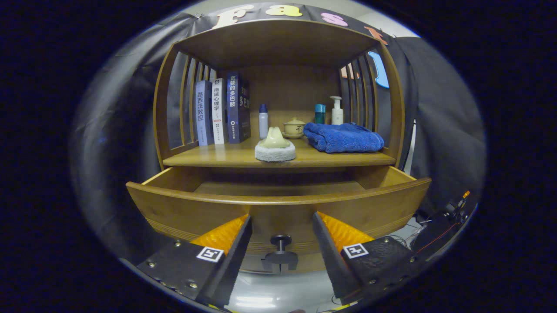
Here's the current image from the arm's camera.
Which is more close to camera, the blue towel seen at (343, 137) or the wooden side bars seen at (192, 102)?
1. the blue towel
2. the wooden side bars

1

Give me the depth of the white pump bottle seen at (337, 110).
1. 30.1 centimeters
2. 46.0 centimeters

2

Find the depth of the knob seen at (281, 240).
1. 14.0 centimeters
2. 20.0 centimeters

1

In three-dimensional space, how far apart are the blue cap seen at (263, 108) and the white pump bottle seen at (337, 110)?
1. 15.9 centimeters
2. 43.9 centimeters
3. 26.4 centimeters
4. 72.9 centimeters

3

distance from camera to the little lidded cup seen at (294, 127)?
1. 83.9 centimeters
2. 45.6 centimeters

2

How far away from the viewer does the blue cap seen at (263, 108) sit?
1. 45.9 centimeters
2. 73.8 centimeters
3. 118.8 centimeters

1

